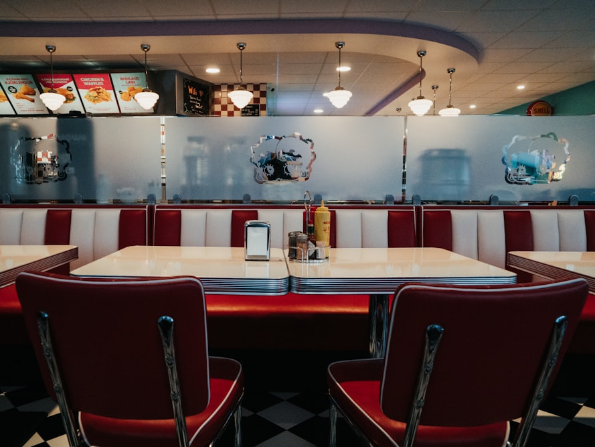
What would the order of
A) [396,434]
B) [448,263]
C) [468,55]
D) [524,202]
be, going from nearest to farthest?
[396,434] < [448,263] < [524,202] < [468,55]

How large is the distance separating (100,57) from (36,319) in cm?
612

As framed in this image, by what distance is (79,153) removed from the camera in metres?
3.53

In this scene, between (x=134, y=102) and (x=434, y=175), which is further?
(x=134, y=102)

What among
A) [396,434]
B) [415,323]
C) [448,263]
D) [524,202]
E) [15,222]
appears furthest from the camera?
[524,202]

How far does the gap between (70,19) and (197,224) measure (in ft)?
12.3

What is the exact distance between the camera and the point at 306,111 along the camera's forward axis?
1033 centimetres

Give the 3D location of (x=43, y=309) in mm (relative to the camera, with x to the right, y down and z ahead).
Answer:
(-584, 197, 881)

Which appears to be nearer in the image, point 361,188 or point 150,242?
point 150,242

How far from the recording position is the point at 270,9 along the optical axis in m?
4.52

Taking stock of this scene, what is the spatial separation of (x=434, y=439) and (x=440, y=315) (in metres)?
0.41

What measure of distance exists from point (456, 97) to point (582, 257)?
738 cm

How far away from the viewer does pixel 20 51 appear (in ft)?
17.4

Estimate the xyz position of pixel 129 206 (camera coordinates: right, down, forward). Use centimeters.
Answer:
(-126, -13, 289)

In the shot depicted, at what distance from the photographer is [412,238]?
2.86m

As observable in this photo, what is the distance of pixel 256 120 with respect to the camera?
341 centimetres

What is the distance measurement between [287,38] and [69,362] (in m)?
4.87

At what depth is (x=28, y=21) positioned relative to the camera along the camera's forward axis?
476 cm

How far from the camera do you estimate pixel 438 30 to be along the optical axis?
5062 mm

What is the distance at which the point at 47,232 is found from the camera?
2.79 metres

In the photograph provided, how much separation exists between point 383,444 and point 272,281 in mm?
578

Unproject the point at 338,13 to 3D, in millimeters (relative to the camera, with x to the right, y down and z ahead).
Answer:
(486, -2483, 4630)

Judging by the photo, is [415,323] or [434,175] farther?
[434,175]
